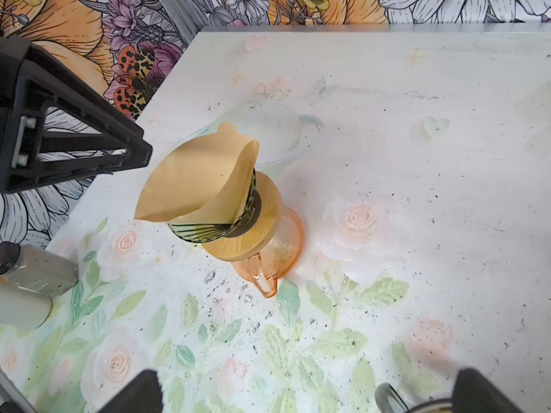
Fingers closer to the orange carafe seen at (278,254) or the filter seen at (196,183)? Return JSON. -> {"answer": "filter"}
